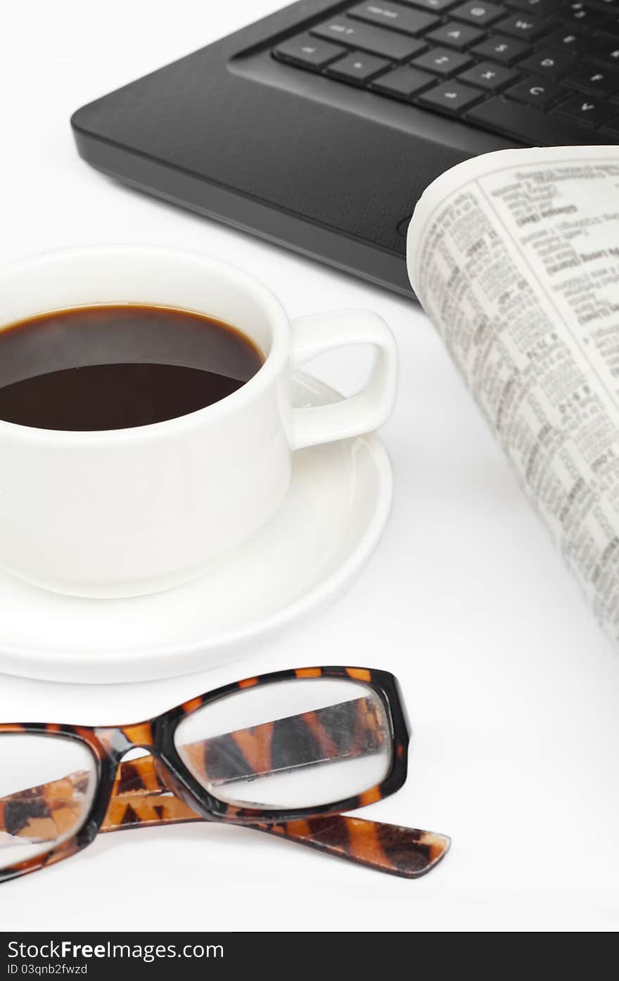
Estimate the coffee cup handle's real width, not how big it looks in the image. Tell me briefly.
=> The width of the coffee cup handle is 29 mm.
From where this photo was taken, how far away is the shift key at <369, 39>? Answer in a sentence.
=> The image puts the shift key at <369, 39> at a depth of 644 mm.
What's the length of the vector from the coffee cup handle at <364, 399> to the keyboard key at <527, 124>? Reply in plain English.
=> Straight-line distance, the coffee cup handle at <364, 399> to the keyboard key at <527, 124>: 160 mm.
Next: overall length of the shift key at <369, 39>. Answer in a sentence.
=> The estimated length of the shift key at <369, 39> is 41 mm.
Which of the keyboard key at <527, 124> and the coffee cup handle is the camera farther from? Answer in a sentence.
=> Of the pair the keyboard key at <527, 124> and the coffee cup handle, the one farther out is the keyboard key.
